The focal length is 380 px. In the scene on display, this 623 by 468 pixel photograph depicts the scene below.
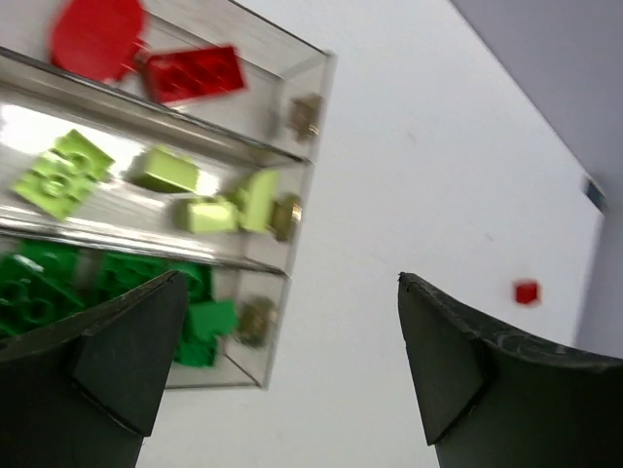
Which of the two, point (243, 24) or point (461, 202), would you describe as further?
point (461, 202)

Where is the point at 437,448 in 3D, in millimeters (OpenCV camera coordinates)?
(37, 58, 105)

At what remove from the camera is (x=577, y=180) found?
2.258 ft

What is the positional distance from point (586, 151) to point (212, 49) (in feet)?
2.196

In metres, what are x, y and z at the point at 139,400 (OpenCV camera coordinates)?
(-0.047, 0.047, 0.109)

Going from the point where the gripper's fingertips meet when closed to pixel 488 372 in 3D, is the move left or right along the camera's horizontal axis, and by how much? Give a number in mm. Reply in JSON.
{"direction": "right", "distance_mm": 42}

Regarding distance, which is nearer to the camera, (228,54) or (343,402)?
(228,54)

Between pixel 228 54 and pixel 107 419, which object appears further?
pixel 228 54

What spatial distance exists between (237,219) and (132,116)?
0.312ft

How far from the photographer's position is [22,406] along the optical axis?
6.5 cm

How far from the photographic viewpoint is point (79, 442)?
0.082 m

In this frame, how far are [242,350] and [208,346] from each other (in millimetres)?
28

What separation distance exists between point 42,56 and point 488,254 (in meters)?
0.530

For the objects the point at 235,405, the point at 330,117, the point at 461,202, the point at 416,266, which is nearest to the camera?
the point at 235,405

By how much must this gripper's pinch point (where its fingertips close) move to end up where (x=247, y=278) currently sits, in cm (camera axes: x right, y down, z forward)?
(-3.9, 1.5, 14.8)

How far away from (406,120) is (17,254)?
14.28 inches

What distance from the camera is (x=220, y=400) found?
0.312m

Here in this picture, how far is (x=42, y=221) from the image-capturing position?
23.0cm

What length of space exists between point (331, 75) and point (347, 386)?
30.6cm

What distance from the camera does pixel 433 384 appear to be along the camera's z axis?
0.351ft

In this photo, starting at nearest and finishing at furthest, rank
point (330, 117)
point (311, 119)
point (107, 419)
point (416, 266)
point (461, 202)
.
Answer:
point (107, 419)
point (311, 119)
point (330, 117)
point (416, 266)
point (461, 202)

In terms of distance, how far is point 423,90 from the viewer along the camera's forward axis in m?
0.422

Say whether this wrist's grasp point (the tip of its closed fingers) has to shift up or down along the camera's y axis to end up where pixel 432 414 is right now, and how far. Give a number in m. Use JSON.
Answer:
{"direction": "down", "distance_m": 0.034}

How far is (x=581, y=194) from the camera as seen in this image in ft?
2.307

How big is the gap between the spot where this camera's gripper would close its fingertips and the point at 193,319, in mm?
122

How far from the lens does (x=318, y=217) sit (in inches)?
13.95

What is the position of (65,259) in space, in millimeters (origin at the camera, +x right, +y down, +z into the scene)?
(-145, 13, 230)
